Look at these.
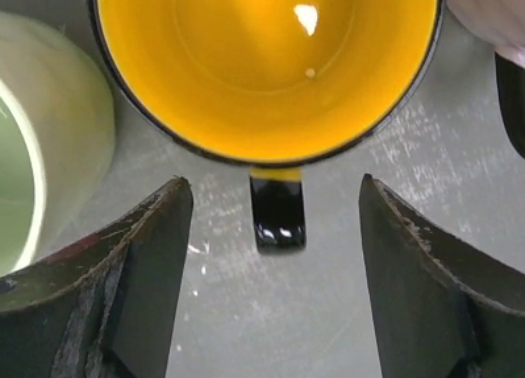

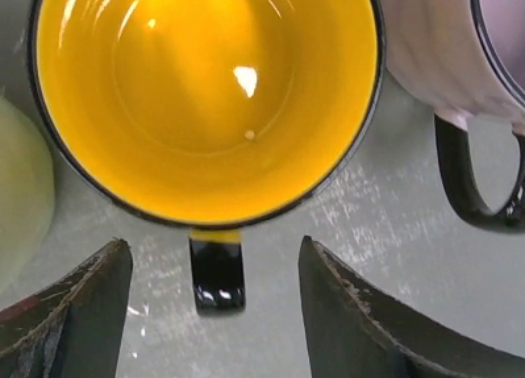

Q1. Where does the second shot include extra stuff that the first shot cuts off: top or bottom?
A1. top

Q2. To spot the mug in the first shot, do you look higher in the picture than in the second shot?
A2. yes

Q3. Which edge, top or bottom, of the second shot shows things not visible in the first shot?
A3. top

